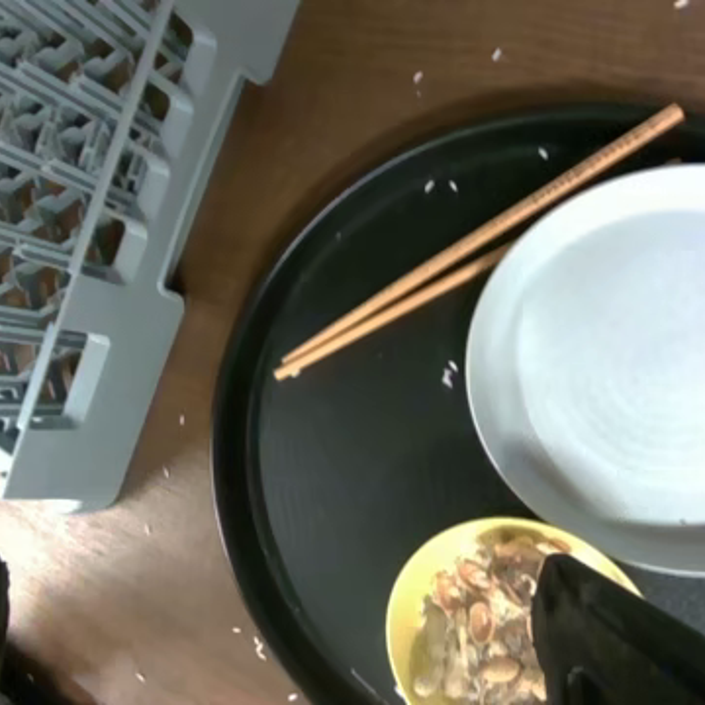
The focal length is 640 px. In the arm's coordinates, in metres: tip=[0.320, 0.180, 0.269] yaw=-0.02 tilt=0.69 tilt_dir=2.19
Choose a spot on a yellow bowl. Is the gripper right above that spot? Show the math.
Yellow bowl: at (431, 559)
Spot straight below the gripper: (492, 469)
Gap right in the image: about -0.029 m
Gap up in the image: about -0.046 m
Image right, in the arm's axes = (cos(yaw), sin(yaw)) = (cos(-0.02), sin(-0.02)) = (1.000, -0.020)
Image up, in the arm's axes = (-sin(yaw), cos(yaw)) = (0.020, 1.000)
Move = gap right * image right + gap up * image up = -0.029 * (1.000, -0.020) + (-0.046) * (0.020, 1.000) = (-0.030, -0.045) m
Goal = tip + move = (0.320, 0.180) + (-0.030, -0.045) = (0.290, 0.135) m
Length of the move = sqrt((-0.030)^2 + (-0.045)^2) = 0.054 m
Lined up (within 0.02 m)? 0.054 >= 0.02, so no
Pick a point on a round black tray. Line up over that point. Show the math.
Round black tray: at (353, 470)
Spot straight below the gripper: (492, 469)
Gap right in the image: about -0.081 m
Gap up in the image: about -0.006 m
Image right, in the arm's axes = (cos(yaw), sin(yaw)) = (cos(-0.02), sin(-0.02)) = (1.000, -0.020)
Image up, in the arm's axes = (-sin(yaw), cos(yaw)) = (0.020, 1.000)
Move = gap right * image right + gap up * image up = -0.081 * (1.000, -0.020) + (-0.006) * (0.020, 1.000) = (-0.081, -0.004) m
Goal = tip + move = (0.320, 0.180) + (-0.081, -0.004) = (0.239, 0.176) m
Length of the move = sqrt((-0.081)^2 + (-0.004)^2) = 0.081 m
Lined up already (within 0.02 m)? 0.081 >= 0.02, so no
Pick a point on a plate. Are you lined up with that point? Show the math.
Plate: at (684, 333)
Spot straight below the gripper: (492, 469)
Gap right in the image: about 0.089 m
Gap up in the image: about 0.066 m
Image right, in the arm's axes = (cos(yaw), sin(yaw)) = (cos(-0.02), sin(-0.02)) = (1.000, -0.020)
Image up, in the arm's axes = (-sin(yaw), cos(yaw)) = (0.020, 1.000)
Move = gap right * image right + gap up * image up = 0.089 * (1.000, -0.020) + 0.066 * (0.020, 1.000) = (0.090, 0.064) m
Goal = tip + move = (0.320, 0.180) + (0.090, 0.064) = (0.410, 0.244) m
Length of the move = sqrt(0.090^2 + 0.064^2) = 0.110 m
Lined up (within 0.02 m)? 0.110 >= 0.02, so no
